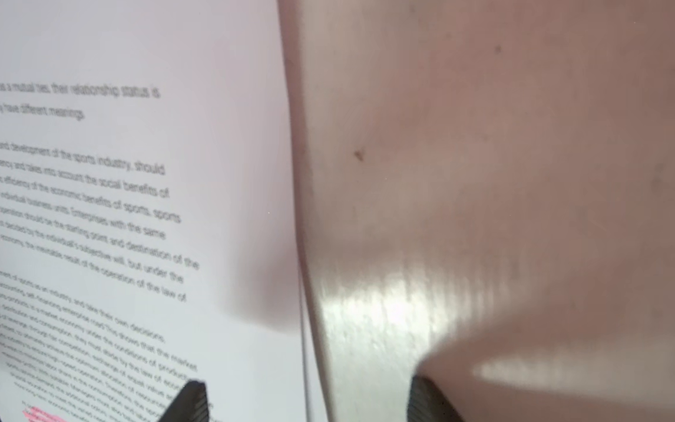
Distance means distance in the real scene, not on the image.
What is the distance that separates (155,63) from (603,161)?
0.092 m

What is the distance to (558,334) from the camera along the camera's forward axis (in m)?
0.081

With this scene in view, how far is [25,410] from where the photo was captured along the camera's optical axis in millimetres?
225

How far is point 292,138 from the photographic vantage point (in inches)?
3.34

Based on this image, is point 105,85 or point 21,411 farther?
point 21,411

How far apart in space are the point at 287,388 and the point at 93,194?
0.081 m

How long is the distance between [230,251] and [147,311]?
4.9cm

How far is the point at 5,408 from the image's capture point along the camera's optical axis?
24.0cm

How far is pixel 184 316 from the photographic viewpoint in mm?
127

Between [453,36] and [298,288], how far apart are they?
2.59 inches

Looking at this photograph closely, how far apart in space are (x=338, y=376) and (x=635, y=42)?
0.092m

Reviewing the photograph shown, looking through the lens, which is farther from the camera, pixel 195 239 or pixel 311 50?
pixel 195 239

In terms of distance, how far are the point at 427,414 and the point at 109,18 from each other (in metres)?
0.110

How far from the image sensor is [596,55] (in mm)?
60

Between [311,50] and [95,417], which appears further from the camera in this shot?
[95,417]

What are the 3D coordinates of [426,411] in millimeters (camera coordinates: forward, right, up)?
(86, 18, -38)

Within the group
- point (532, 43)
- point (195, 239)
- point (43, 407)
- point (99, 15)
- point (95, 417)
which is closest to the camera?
point (532, 43)

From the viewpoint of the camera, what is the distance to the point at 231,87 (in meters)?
0.084

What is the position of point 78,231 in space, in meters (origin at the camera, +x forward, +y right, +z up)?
(0.130, -0.090, -0.007)

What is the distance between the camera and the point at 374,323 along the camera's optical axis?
0.321ft

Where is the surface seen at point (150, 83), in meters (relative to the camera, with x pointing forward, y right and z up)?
(0.092, -0.046, 0.030)

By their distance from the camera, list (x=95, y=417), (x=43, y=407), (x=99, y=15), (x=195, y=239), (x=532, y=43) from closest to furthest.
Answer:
(x=532, y=43) → (x=99, y=15) → (x=195, y=239) → (x=95, y=417) → (x=43, y=407)

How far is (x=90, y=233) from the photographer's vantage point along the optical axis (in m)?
0.127
